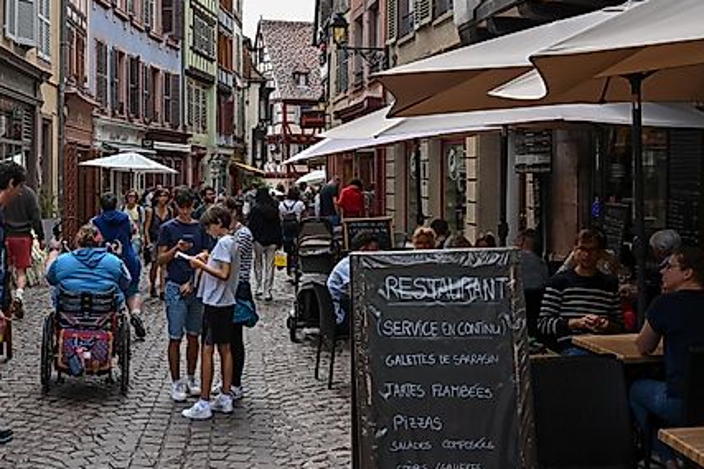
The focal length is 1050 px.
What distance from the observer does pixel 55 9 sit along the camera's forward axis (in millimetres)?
23222

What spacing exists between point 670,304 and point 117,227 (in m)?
7.48

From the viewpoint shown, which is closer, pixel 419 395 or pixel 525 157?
pixel 419 395

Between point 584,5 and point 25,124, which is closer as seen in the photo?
point 584,5

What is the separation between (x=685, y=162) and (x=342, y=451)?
18.9 feet

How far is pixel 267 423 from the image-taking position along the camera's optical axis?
7.88 m

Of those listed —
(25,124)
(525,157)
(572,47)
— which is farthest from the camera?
(25,124)

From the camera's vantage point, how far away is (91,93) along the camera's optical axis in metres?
28.2

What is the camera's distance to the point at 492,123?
32.0 ft

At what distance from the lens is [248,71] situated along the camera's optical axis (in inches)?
2667

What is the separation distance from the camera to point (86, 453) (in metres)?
6.89

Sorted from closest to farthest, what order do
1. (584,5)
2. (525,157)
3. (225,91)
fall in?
(584,5) → (525,157) → (225,91)

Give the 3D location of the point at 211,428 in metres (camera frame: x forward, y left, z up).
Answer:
(7.65, 1.02, -1.41)

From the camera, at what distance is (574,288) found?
771 centimetres

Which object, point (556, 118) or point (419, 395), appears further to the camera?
point (556, 118)

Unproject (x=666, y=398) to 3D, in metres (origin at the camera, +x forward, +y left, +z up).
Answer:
(5.59, -1.60, -0.83)

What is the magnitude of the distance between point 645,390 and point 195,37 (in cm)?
3979

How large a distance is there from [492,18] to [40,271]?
8.89 meters

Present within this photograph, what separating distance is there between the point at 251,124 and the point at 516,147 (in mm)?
60638

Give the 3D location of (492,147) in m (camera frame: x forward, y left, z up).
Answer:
(17.39, -2.27, 1.42)

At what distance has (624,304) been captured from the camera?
8.50m

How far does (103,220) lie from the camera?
11.7m

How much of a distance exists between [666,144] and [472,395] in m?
7.87
